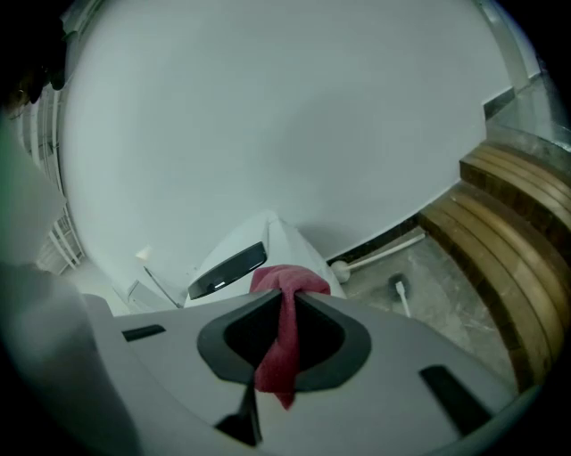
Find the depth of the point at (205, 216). 0.531 m
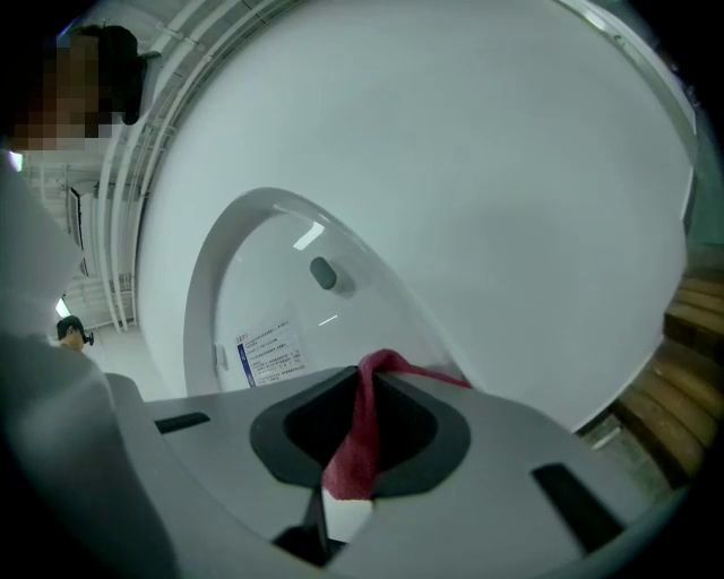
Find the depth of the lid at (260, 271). 0.213 m
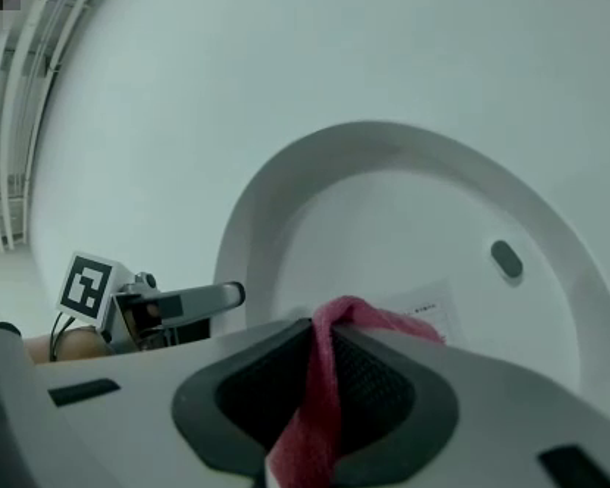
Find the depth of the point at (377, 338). 0.090 m
